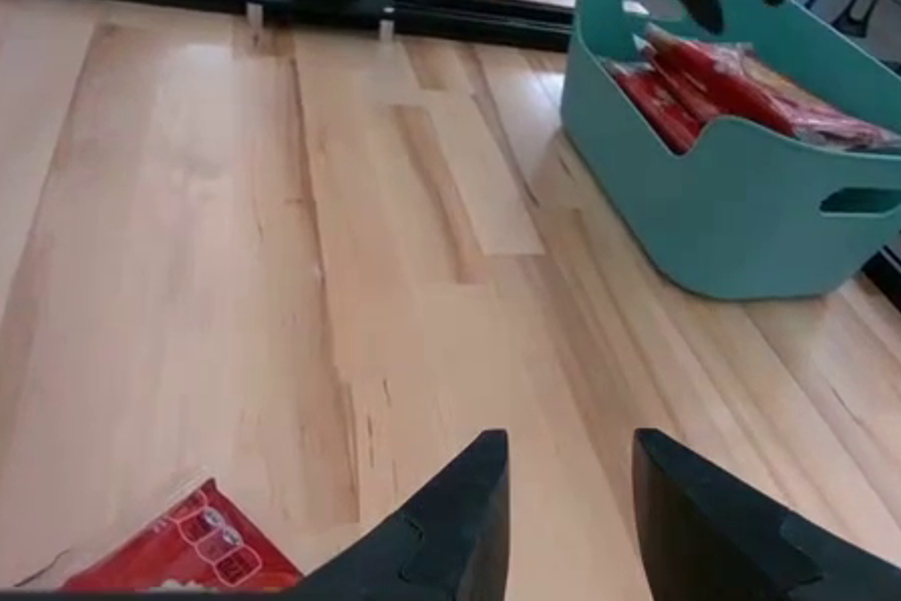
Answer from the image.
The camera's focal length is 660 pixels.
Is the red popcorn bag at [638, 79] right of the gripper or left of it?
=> right
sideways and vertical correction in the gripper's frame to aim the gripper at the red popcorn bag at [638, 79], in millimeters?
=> right 76 mm / up 68 mm
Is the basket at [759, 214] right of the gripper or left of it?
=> right
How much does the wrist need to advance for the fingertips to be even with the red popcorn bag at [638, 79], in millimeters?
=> 407 mm
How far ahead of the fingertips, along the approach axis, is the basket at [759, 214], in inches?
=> 10.3 in
